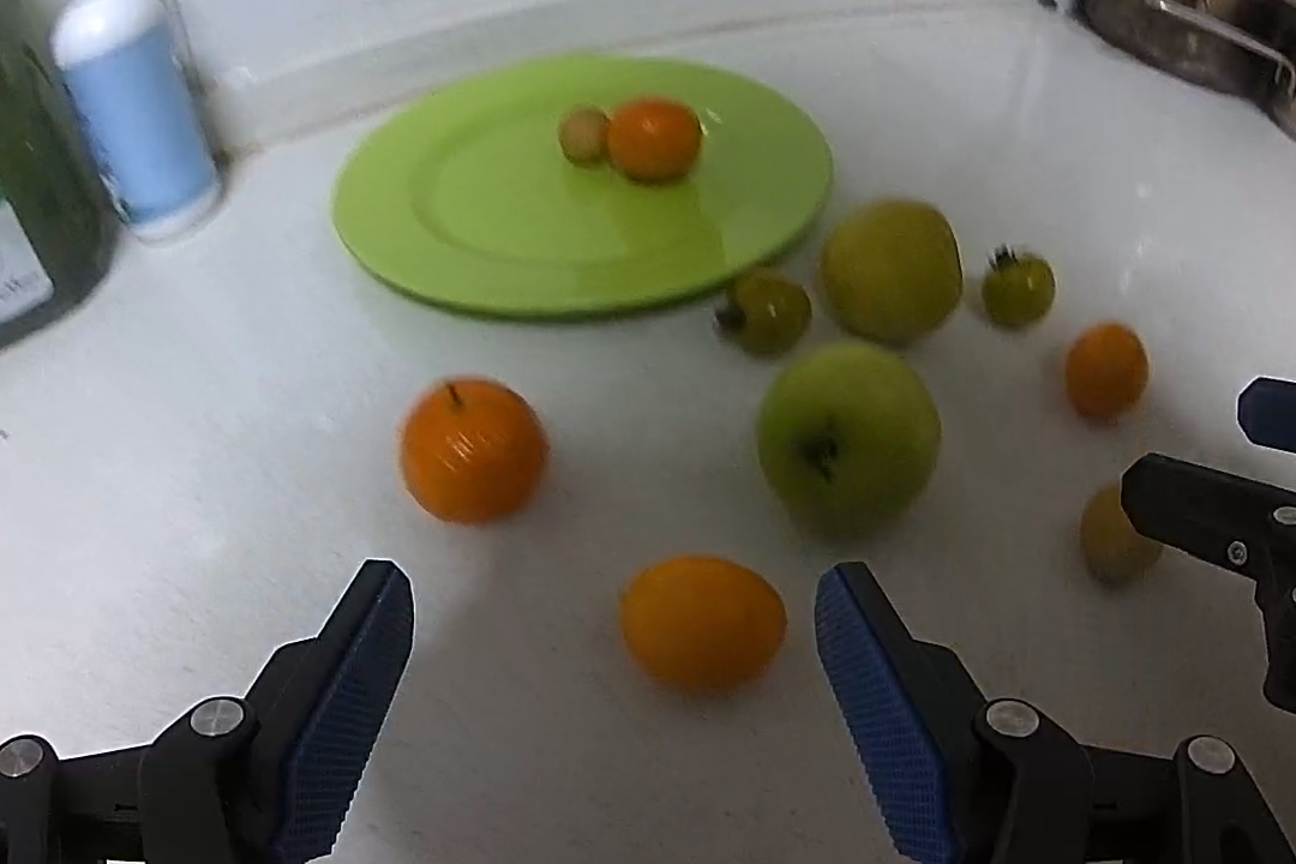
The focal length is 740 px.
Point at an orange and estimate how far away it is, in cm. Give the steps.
Location: (705, 621)
Endpoints: (621, 624), (785, 624)
Size in pixels = 785 - 621 = 164 px
Actual size: about 3.7 cm
Distance = focal length * actual size / size in pixels = 740 * 3.7 / 164 = 16.7 cm
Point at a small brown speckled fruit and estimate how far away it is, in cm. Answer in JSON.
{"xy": [585, 129], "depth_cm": 32.0}
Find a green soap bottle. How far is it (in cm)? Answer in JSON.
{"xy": [18, 177], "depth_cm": 24.4}
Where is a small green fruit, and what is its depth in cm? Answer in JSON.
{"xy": [892, 264], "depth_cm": 22.2}
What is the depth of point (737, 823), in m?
0.14
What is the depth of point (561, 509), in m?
0.21
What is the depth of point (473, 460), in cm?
18.7
